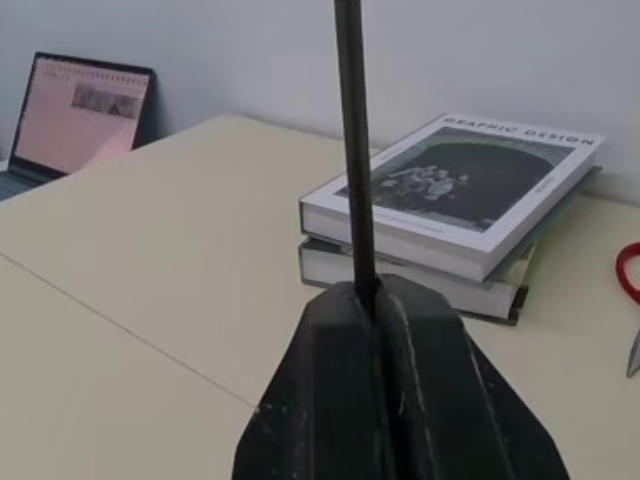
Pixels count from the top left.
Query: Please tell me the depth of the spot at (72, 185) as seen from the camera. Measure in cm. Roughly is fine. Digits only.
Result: 72
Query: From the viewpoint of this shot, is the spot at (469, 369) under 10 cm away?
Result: Yes
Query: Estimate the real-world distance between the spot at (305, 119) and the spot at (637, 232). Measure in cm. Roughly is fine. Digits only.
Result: 40
